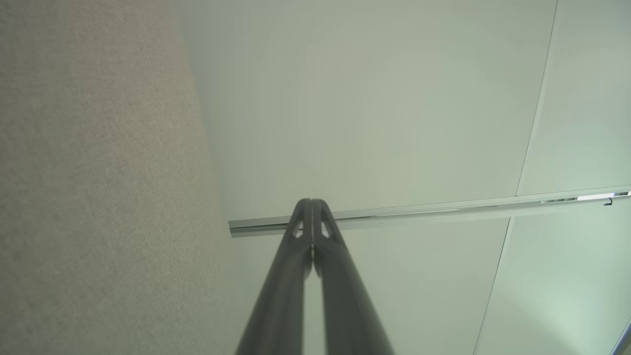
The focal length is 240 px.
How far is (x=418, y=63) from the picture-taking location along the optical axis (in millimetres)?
665

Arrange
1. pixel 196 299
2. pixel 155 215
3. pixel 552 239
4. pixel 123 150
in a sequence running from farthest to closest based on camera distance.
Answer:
pixel 552 239 > pixel 196 299 > pixel 155 215 > pixel 123 150

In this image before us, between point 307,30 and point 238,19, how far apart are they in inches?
6.94

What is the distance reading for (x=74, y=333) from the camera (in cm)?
14.2

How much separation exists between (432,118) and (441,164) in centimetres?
15.4

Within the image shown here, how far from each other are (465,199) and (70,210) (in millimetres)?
951

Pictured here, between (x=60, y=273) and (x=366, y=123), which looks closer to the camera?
(x=60, y=273)

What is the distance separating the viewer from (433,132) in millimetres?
736

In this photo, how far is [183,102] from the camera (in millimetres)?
327

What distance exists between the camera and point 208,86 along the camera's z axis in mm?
654

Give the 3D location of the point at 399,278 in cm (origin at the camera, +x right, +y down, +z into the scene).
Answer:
(32.1, 35.2, 92.1)

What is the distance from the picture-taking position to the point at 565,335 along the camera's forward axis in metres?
1.080

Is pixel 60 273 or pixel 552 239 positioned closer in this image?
pixel 60 273

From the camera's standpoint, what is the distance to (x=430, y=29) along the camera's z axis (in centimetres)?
63.6

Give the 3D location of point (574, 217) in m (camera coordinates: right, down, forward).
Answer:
(0.967, 0.112, 0.856)

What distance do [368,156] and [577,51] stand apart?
687 millimetres

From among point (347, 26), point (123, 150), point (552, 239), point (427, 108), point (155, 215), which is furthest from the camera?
point (552, 239)

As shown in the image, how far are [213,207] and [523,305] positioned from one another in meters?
1.314

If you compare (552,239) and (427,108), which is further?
(552,239)

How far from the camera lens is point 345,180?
77.6 cm

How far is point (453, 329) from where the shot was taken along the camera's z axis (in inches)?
40.51

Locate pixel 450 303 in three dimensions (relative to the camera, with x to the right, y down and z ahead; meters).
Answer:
(0.557, 0.482, 0.977)

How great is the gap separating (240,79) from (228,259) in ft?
1.596
